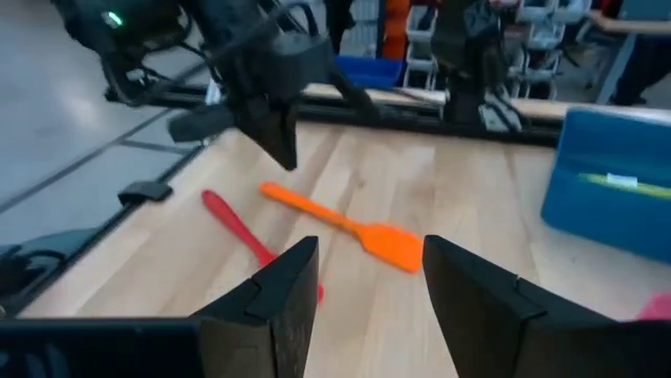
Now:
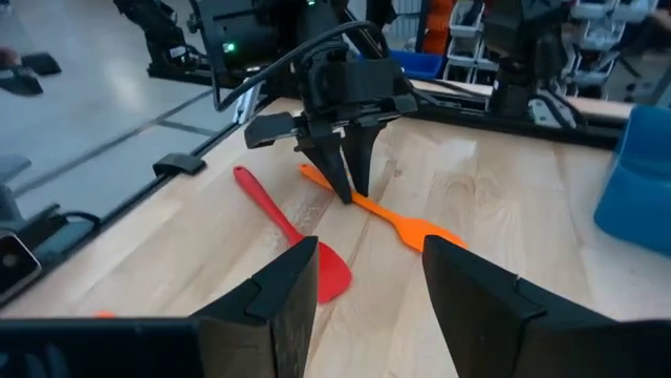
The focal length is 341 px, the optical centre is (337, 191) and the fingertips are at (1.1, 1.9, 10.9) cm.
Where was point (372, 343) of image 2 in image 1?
[346, 354]
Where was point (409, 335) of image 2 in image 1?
[379, 345]
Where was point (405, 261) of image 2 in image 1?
[371, 272]
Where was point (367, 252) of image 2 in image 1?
[335, 265]
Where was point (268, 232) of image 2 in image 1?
[240, 253]
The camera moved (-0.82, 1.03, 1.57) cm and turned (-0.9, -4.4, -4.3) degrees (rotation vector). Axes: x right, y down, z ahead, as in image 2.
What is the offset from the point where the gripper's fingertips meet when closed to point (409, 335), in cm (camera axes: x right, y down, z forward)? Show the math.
Same point in image 1: (379, 345)
Lens distortion: small
With the camera's turn undone = (379, 345) rotated by (0.9, 4.4, 4.3) degrees = (394, 344)
Shift in x = 394 - 409 = -15 px
Pixels from centre = 394 - 337 = 57 px
Depth = (focal length · move right - pixels from centre · move ahead) / shift = (341 · (-0.82) - 57 · 1.57) / (-15) = (-279.62 - 89.49) / (-15) = -369.11 / (-15) = 24.6 cm
Right of the camera = (x - centre x) · depth / focal length = (409 - 337) · 24.6 / 341 = 5.2 cm
Down from the camera = (y - centre y) · depth / focal length = (335 - 191) · 24.6 / 341 = 10.4 cm
Offset = (right, down, depth) - fingertips = (5.2, 10.4, 24.6) - (1.1, 1.9, 10.9) = (4.1, 8.5, 13.7) cm
If I closed now, would that point be between the fingertips? no
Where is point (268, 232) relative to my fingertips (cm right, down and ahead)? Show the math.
Same point in image 1: (240, 253)
Lens distortion: small
With the camera's turn undone = (240, 253) rotated by (0.9, 4.4, 4.3) degrees = (264, 240)
Shift in y = 240 - 232 = 8 px, too small to triangulate
Depth by eye ≈ 31.9 cm
Right of the camera = (x - centre x) · depth / focal length = (268 - 337) · 31.9 / 341 = -6.5 cm
Down from the camera = (y - centre y) · depth / focal length = (232 - 191) · 31.9 / 341 = 3.8 cm
Offset = (right, down, depth) - fingertips = (-6.5, 3.8, 31.9) - (1.1, 1.9, 10.9) = (-7.6, 1.9, 21.0) cm
If I closed now, would that point be between the fingertips? no
